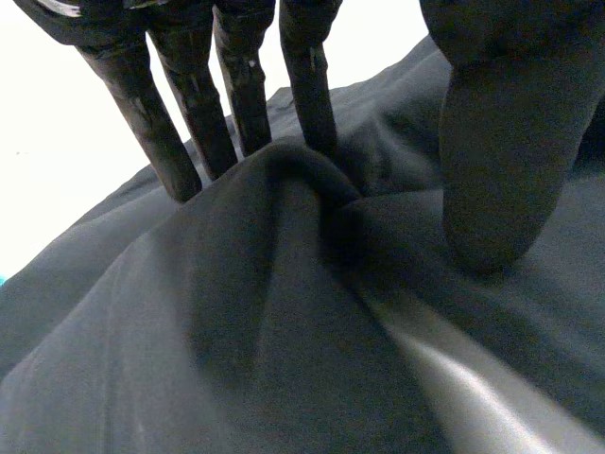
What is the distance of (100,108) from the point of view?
1.953ft

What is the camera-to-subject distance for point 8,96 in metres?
0.535

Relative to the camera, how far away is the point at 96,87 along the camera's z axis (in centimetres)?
58.6

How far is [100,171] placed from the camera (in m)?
0.621

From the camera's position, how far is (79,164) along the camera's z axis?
60.2cm

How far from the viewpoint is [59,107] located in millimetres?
568

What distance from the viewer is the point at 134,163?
0.641m

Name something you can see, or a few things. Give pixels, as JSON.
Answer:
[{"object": "dark shorts", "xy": [284, 332]}]
